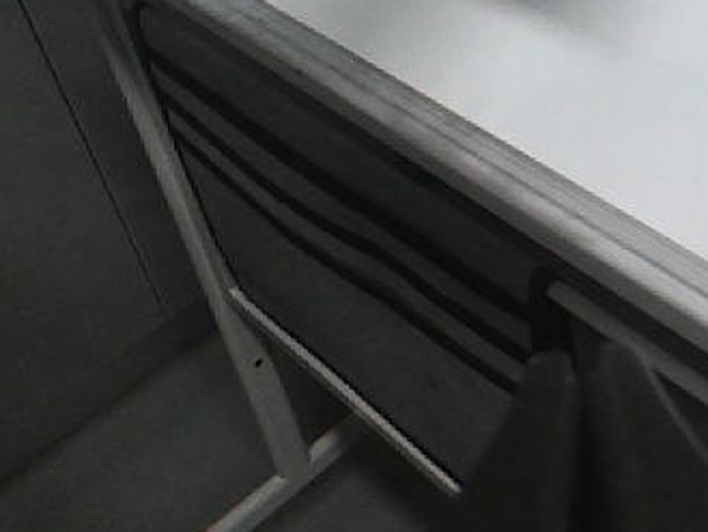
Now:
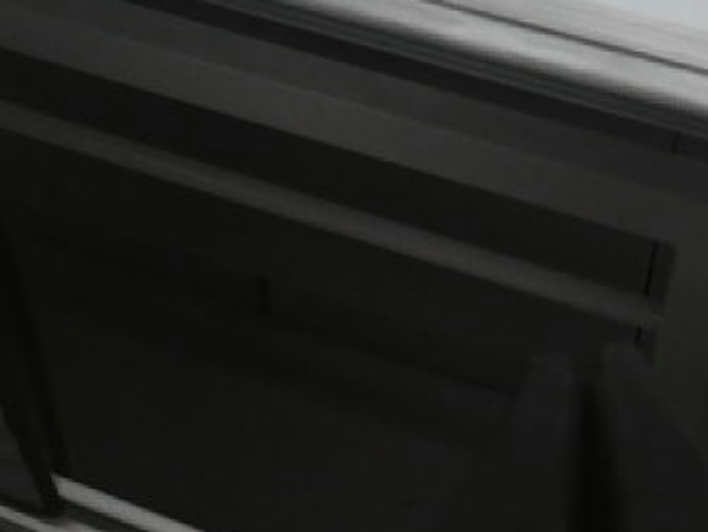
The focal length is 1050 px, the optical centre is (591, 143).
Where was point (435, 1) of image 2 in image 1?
out of view
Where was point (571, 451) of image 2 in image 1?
on the gripper
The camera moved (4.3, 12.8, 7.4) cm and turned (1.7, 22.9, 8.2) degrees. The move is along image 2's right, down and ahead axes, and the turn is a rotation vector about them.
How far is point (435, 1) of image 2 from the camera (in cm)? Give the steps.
Match in image 1: out of view, so can't triangulate
Depth ≈ 24.4 cm
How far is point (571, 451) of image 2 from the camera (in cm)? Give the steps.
Match in image 1: it moves with the camera, so can't triangulate
Depth ≈ 9.0 cm
